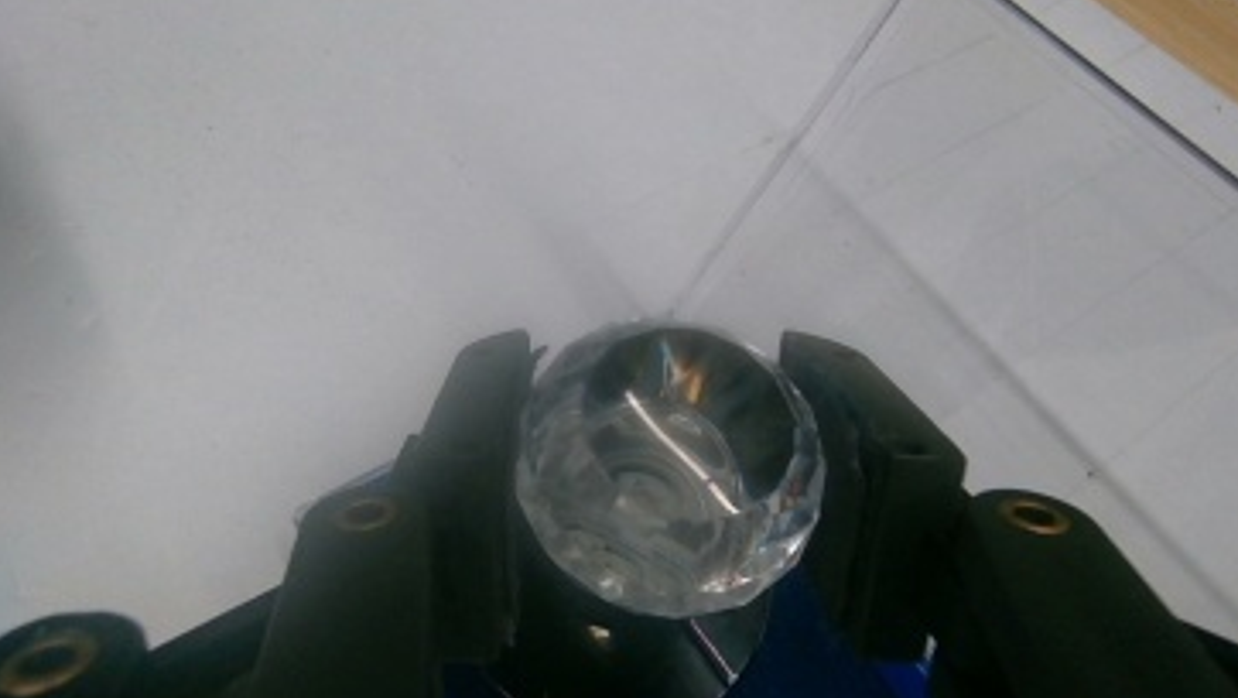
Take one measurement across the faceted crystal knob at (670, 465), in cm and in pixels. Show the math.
True span ≈ 3.4 cm
Edges: (646, 610), (693, 330)
Span in pixels = √((693 − 646)² + (610 − 330)²) = 284 px
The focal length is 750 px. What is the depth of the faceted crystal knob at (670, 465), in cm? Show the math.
Distance = focal length × true span / span in pixels = 750 × 3.4 / 284 = 9.0 cm
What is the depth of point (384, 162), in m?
0.20
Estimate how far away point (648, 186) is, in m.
0.20
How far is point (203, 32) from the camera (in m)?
0.21
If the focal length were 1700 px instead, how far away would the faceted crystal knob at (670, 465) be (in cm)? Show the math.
Distance = focal length × true span / span in pixels = 1700 × 3.4 / 284 = 20.4 cm
